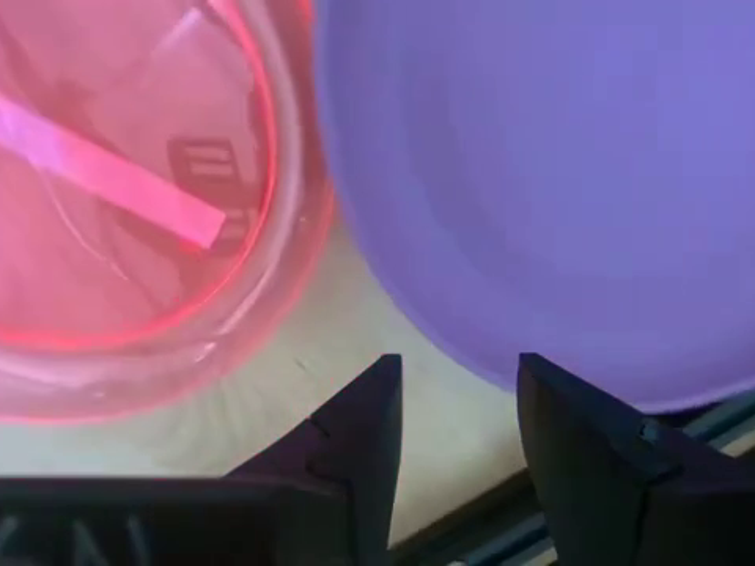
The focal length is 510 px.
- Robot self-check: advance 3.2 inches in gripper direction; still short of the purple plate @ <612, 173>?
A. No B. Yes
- A
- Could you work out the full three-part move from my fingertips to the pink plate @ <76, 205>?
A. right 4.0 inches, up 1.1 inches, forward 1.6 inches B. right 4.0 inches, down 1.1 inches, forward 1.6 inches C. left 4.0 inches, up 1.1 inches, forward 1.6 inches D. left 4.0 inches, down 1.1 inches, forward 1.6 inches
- C
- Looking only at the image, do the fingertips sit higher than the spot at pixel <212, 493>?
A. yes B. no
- A
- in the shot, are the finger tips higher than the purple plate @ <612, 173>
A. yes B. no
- B
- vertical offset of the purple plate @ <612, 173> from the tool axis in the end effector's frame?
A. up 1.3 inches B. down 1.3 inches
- A
